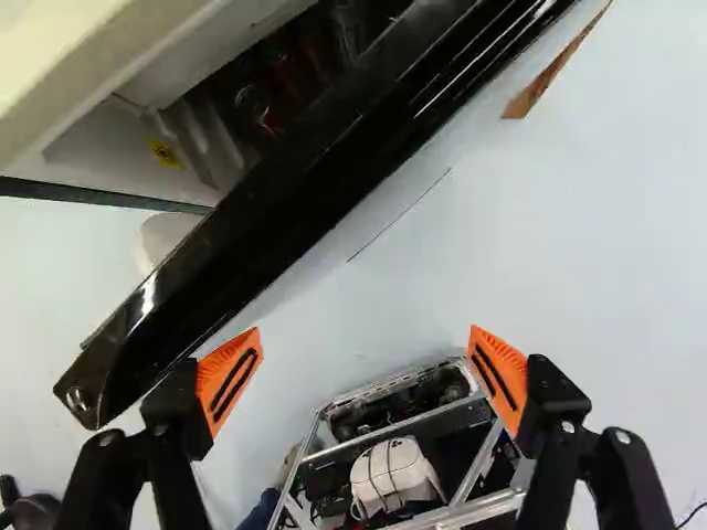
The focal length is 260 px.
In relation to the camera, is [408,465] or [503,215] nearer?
[408,465]

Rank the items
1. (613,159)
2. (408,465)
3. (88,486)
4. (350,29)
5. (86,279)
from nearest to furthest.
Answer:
(88,486)
(350,29)
(408,465)
(613,159)
(86,279)

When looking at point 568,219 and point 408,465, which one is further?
point 568,219

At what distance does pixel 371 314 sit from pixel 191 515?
0.866 meters

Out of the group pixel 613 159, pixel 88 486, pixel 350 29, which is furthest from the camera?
pixel 613 159

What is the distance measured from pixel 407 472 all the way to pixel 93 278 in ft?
4.334

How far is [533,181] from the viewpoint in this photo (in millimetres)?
839

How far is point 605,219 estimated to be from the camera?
837 millimetres

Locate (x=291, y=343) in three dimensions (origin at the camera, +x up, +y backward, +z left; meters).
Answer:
(-0.244, -0.981, 0.278)

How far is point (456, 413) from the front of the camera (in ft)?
2.086

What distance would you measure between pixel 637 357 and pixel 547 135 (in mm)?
814

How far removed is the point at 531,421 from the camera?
11.5cm

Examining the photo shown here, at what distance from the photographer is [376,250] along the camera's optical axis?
90.6 cm

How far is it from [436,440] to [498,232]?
0.648 m

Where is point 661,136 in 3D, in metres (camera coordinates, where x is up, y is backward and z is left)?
(0.443, -0.786, -0.916)

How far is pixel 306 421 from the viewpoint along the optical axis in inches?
40.18

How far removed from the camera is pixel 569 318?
35.17 inches

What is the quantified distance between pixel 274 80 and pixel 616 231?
3.466 ft

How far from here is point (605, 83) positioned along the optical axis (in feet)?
2.551

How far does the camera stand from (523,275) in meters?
0.885

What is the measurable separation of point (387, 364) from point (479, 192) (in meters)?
0.670

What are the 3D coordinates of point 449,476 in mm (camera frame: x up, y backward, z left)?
(-423, -562, -177)
